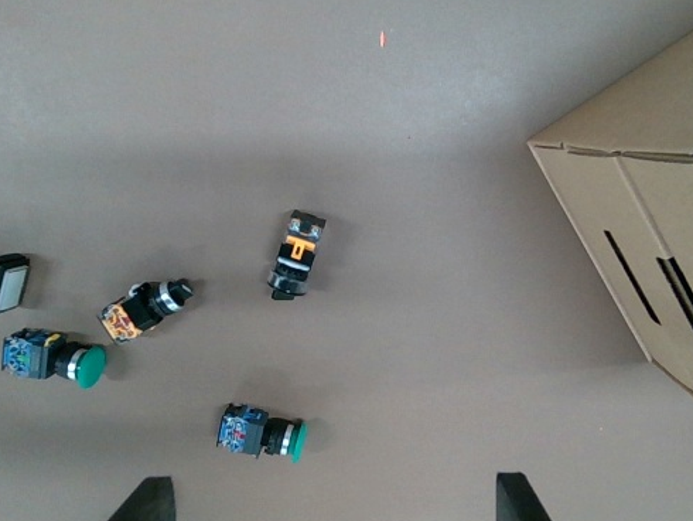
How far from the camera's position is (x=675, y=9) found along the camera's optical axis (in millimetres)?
431

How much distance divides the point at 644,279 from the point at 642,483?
0.918 ft

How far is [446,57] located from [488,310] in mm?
221

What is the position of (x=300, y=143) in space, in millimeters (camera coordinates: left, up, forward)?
(38, 98, 466)

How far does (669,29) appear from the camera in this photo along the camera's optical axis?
17.10 inches

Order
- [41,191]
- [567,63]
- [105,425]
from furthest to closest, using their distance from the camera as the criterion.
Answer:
[105,425], [41,191], [567,63]

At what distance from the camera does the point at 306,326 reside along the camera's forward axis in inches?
19.80

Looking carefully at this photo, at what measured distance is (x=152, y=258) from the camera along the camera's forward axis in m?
0.493

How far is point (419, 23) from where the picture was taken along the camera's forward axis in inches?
17.39

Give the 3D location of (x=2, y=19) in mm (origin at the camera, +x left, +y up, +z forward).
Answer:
(273, 191, 453)

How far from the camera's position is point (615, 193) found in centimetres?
32.9

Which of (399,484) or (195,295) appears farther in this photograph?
(399,484)

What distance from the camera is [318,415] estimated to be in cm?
52.3

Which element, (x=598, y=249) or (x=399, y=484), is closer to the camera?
(x=598, y=249)

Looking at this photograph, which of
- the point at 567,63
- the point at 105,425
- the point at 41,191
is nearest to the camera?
the point at 567,63

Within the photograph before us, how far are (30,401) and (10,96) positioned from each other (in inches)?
10.93

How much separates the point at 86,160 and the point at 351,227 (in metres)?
0.231

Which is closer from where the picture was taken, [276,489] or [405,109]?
[405,109]

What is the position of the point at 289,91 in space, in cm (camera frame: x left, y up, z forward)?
(4.7, 13.8, 45.7)

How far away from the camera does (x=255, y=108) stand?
18.15 inches

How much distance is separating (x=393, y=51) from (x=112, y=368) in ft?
1.247

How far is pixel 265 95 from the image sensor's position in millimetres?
459

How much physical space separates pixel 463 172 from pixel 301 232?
0.481ft
